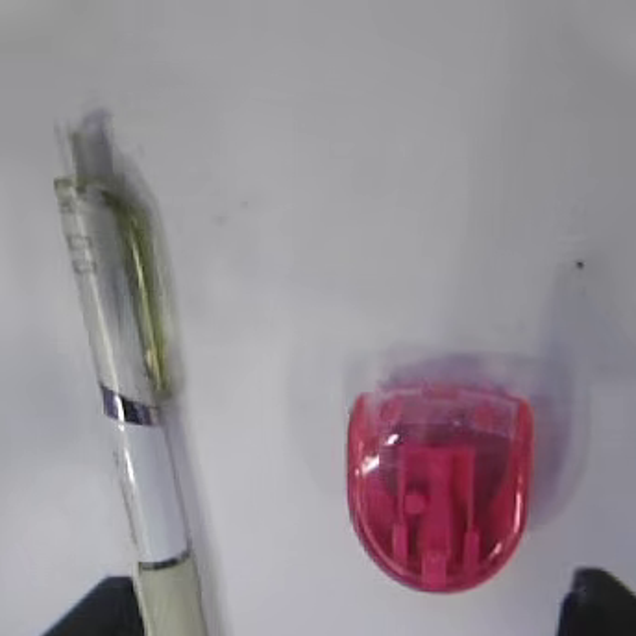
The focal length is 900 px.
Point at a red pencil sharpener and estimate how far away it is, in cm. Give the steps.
Pixel: (442, 453)
Edge pixels: (440, 385), (440, 592)
Size in the image = 592 − 385 = 207 px
True size ≈ 4.1 cm
Distance from the camera = focal length × true size / size in the image = 900 × 4.1 / 207 = 17.8 cm
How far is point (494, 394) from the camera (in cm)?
18.7
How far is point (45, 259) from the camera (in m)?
0.201
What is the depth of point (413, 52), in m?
0.175
